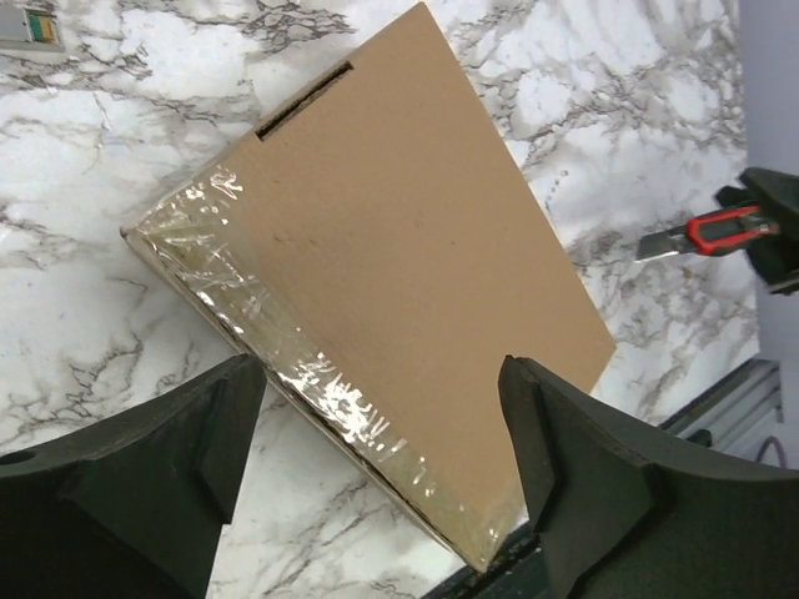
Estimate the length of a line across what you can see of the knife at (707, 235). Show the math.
Real size: about 9.5 cm
Edges: (637, 254), (770, 220)
Size in pixels = sqrt((770 - 637)^2 + (254 - 220)^2) = 137 px
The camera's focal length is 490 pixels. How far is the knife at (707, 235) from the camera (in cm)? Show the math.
Distance = focal length * real size / size in pixels = 490 * 9.5 / 137 = 34.0 cm
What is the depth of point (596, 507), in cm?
8.1
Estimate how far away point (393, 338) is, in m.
0.244
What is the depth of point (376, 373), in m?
0.239
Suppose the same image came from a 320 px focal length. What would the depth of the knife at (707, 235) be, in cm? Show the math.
Distance = focal length * real size / size in pixels = 320 * 9.5 / 137 = 22.2 cm
